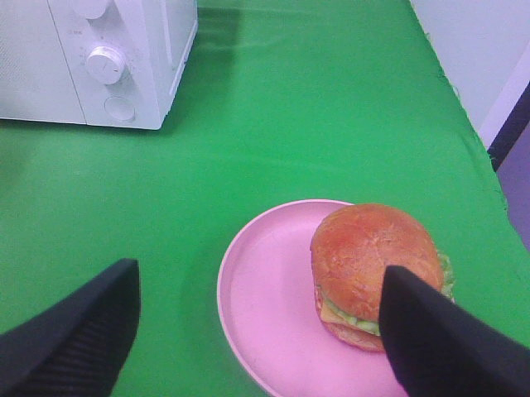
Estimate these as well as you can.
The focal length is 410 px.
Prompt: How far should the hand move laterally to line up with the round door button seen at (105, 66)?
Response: Left 163 mm.

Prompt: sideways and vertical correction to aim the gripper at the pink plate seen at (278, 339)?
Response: Right 15 mm; down 179 mm.

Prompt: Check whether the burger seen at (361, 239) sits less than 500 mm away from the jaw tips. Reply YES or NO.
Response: YES.

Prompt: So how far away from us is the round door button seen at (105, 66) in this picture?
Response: 446 mm.

